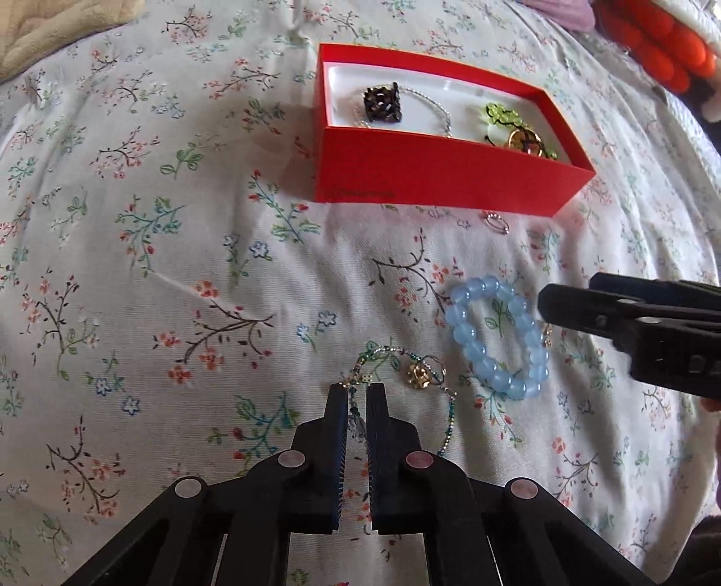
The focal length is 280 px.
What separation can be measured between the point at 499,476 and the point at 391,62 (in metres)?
0.261

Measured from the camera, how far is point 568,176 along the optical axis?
173mm

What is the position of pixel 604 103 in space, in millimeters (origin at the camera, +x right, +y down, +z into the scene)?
(343, -281, 306)

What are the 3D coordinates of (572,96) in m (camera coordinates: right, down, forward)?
(0.267, -0.261, 0.292)

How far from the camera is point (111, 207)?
0.157 m

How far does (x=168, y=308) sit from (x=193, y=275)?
0.071 feet

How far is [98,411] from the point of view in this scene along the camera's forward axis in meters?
0.120

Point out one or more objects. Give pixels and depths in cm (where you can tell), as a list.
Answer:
- floral bed [135, 270]: 14.8 cm
- red box [433, 175]: 17.2 cm
- blue bracelet [496, 338]

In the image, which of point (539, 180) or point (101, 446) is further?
point (539, 180)

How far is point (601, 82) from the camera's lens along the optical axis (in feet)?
1.003

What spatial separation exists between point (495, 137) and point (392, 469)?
20.6cm

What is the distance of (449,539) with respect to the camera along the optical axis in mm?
51

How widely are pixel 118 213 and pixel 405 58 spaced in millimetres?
212

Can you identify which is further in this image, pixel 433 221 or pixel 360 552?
pixel 433 221

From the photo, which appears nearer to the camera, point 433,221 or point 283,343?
point 283,343

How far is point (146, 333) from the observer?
139 millimetres

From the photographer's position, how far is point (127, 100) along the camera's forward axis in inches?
7.32

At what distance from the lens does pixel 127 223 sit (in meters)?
0.155
